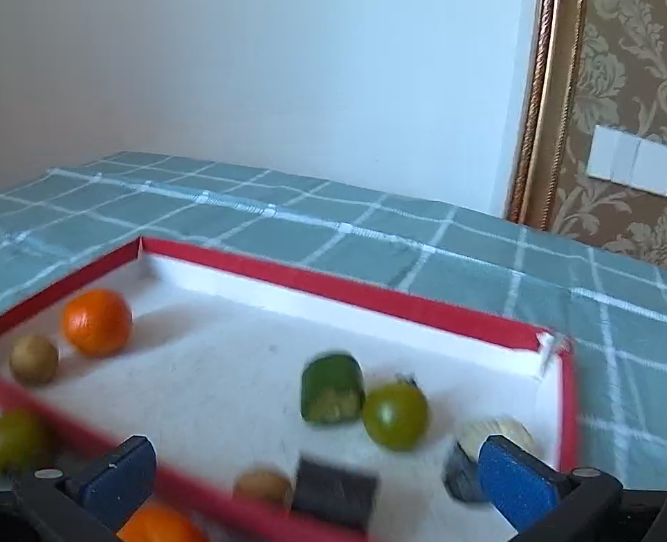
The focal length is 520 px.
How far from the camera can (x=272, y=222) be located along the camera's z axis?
21.33 inches

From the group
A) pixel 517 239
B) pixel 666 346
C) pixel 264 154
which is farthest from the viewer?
pixel 264 154

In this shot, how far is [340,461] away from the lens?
9.41 inches

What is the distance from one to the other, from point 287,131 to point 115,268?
2.027 ft

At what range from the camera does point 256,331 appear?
1.100 ft

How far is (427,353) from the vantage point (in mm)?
329

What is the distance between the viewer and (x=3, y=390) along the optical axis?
0.704 feet

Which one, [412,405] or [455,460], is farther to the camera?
[412,405]

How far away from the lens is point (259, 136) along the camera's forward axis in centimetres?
93.3

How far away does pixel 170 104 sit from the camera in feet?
3.045

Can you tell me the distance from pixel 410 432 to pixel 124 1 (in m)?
0.971

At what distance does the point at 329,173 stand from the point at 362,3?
1.045 feet

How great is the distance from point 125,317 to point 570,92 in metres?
0.756

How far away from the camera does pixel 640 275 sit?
52.8 centimetres

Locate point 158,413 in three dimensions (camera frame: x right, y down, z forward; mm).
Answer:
(-92, 74, 254)

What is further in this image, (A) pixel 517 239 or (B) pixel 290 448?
(A) pixel 517 239

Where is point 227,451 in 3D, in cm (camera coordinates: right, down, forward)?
(-5.1, 8.7, 23.6)

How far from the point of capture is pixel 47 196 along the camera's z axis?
583 millimetres

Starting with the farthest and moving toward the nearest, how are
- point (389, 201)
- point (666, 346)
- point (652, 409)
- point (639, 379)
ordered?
point (389, 201) > point (666, 346) > point (639, 379) > point (652, 409)

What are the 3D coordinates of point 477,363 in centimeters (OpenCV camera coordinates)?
(9.3, 5.9, 32.2)

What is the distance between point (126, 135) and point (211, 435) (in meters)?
0.875

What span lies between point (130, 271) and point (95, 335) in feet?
0.363

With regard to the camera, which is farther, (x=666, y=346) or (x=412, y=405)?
(x=666, y=346)
